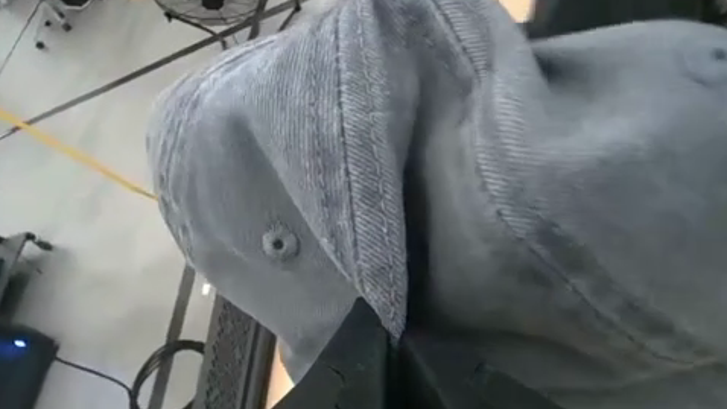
So how far away from us is pixel (x=79, y=303) in this picture?
Answer: 220.2 centimeters
hey which is further back, pixel (x=137, y=323) or pixel (x=90, y=275)
Answer: Pixel (x=90, y=275)
Looking at this photo, what's the depth of pixel (x=463, y=262)?
Answer: 10.0 centimeters
